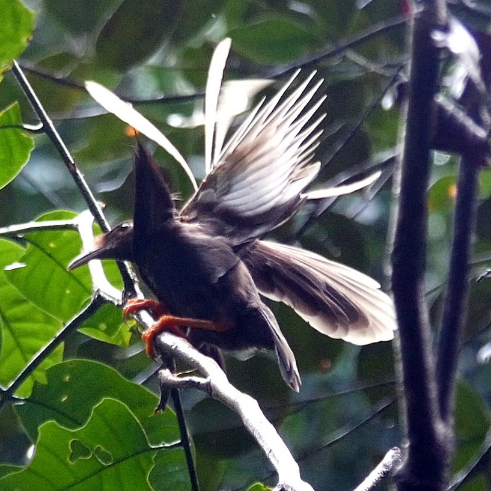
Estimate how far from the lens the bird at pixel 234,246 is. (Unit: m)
roughly 0.694 m

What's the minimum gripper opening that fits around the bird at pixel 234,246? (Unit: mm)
roughly 160 mm

